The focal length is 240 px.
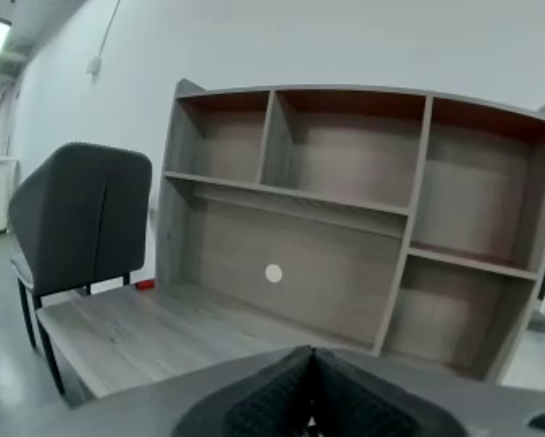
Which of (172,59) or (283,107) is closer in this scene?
(283,107)

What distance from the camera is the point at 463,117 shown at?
1.216 feet

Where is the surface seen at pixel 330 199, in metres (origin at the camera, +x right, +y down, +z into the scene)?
(0.106, -0.035, 0.440)

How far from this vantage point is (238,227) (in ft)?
2.300

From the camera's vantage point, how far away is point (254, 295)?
0.687 meters

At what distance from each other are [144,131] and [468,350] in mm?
1281

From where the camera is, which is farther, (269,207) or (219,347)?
(269,207)

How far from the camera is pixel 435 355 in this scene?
455 mm

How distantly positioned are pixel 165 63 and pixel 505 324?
4.365ft

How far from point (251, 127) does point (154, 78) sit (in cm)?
58.4

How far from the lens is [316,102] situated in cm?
51.3

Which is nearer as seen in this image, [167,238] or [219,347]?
[219,347]

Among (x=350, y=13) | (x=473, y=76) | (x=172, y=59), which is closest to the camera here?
(x=473, y=76)

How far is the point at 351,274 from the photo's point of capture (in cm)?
55.4

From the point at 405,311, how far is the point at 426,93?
0.465 m

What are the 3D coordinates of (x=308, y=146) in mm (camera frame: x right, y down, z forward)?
(86, -180, 594)

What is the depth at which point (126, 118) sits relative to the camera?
1005mm

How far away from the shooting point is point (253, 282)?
687 mm

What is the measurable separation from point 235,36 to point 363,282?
0.832 meters

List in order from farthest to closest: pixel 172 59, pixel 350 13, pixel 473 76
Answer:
pixel 172 59
pixel 350 13
pixel 473 76

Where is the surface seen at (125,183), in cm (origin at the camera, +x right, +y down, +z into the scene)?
(-43.3, -10.3, 68.0)

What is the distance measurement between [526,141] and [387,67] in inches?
14.14

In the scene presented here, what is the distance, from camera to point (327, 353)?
0.098 metres
